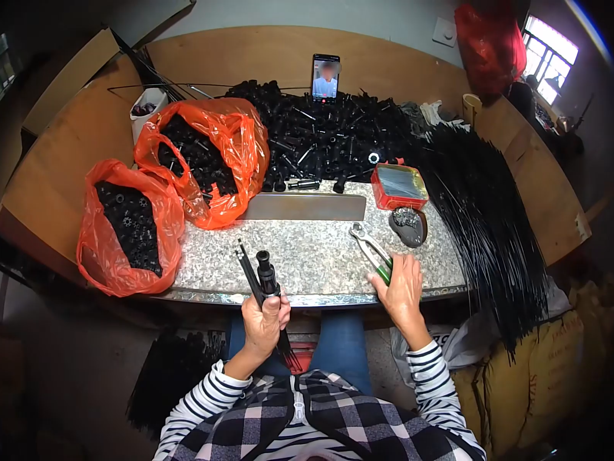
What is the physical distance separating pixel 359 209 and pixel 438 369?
346 mm

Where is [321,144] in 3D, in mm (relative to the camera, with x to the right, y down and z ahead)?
(38, -205, 541)

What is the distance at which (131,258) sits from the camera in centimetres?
35.4

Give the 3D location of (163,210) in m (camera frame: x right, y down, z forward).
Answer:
(-0.255, -0.036, 0.365)

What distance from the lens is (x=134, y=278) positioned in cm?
32.9

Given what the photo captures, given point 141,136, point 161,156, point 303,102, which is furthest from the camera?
point 303,102

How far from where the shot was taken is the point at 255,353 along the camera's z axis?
276 mm

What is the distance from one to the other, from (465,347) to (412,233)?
0.714 metres

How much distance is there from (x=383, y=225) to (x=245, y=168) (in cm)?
30.5

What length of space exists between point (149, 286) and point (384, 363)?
1124 millimetres

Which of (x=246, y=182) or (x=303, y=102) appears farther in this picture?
(x=303, y=102)

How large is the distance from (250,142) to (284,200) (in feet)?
0.427

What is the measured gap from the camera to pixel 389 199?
49.1cm

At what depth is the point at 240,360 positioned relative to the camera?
279 mm

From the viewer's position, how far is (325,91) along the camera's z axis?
0.589 meters

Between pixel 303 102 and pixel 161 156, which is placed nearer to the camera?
pixel 161 156

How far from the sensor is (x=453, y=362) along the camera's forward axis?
0.634 metres

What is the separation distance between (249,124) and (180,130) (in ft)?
0.550

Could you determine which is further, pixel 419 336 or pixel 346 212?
pixel 346 212

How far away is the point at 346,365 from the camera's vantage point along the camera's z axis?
496mm

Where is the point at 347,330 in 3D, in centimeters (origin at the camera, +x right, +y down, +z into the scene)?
(10.8, 25.9, 56.7)

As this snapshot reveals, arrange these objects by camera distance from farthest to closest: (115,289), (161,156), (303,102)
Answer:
(303,102) > (161,156) > (115,289)

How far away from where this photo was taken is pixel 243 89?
53.8 cm
